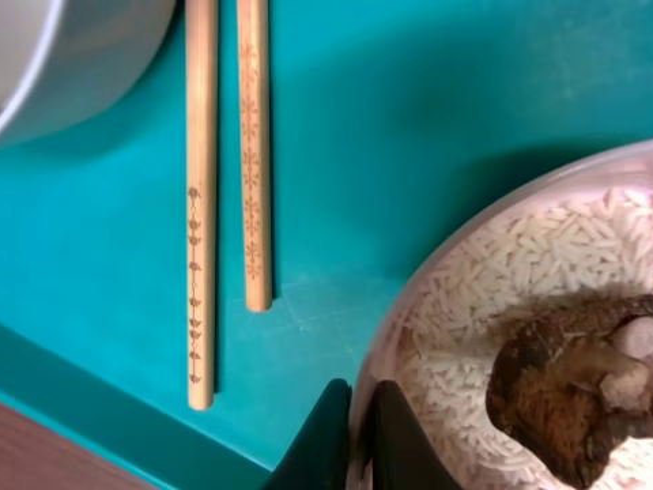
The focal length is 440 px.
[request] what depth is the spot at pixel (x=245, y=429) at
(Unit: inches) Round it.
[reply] 6 inches
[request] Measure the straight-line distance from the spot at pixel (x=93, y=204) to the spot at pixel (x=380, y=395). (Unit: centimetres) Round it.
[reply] 11 centimetres
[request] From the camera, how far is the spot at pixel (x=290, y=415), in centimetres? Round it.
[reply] 15 centimetres
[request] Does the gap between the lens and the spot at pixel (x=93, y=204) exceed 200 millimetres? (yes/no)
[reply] No
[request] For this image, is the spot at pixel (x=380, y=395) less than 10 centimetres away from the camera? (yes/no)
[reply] Yes
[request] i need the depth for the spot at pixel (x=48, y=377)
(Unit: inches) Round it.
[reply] 6 inches
